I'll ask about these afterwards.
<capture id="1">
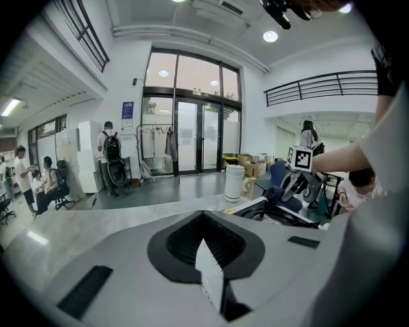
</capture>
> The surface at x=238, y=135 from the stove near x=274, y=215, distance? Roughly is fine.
12 feet
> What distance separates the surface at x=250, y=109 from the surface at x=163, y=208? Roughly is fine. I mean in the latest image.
13 feet
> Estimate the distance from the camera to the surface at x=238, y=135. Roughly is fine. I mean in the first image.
11 feet
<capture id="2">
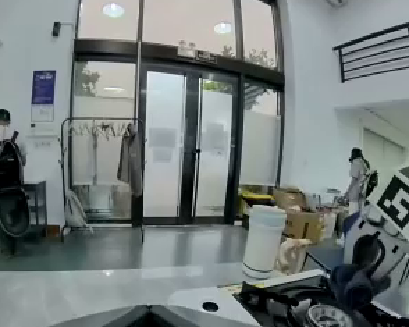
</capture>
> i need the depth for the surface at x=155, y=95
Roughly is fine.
10 feet
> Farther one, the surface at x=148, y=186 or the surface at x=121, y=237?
the surface at x=148, y=186
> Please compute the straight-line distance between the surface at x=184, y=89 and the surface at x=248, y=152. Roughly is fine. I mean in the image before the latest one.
10 feet
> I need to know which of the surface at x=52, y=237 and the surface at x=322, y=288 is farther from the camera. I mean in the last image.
the surface at x=52, y=237
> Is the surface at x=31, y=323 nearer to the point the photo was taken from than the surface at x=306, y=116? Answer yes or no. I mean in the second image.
yes
